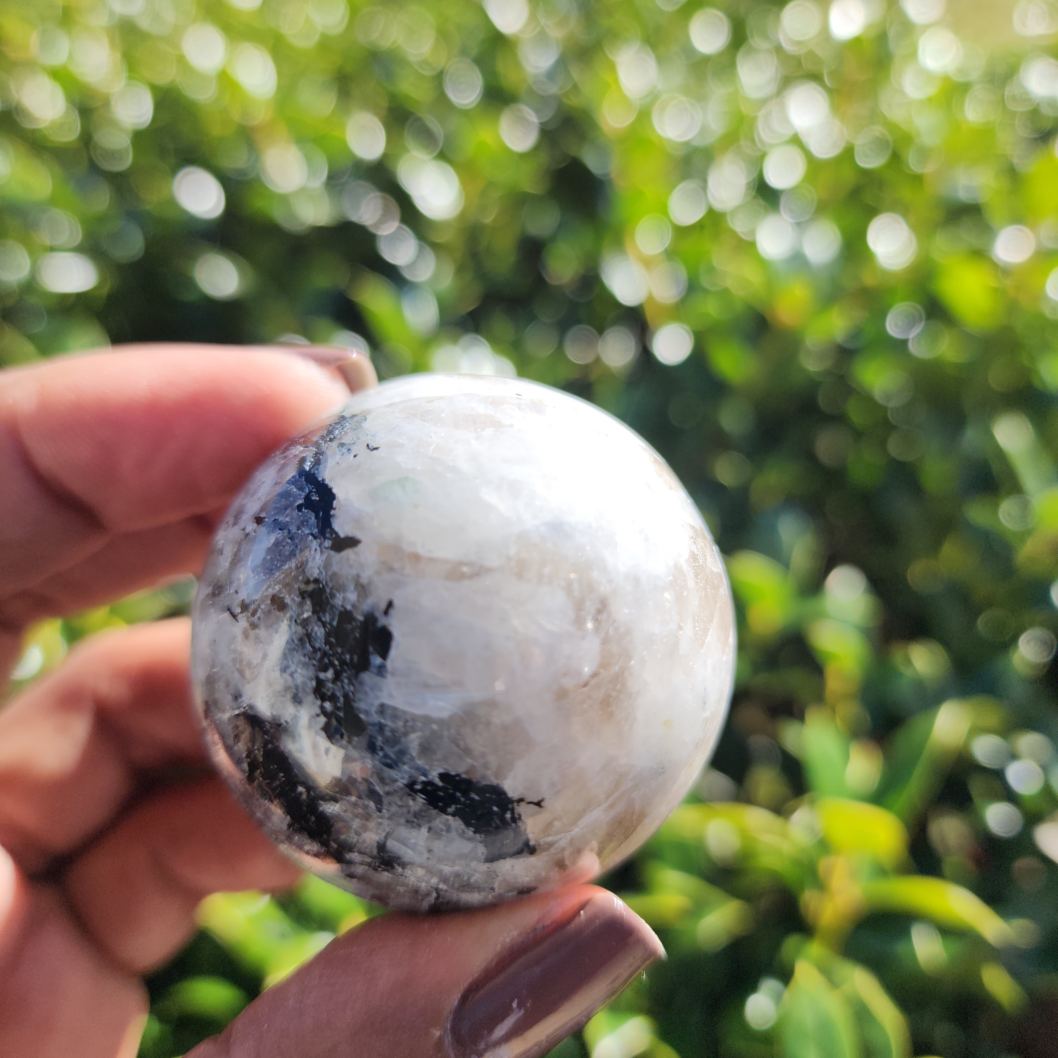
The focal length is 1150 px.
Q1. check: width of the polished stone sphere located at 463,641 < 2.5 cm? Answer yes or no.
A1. No.

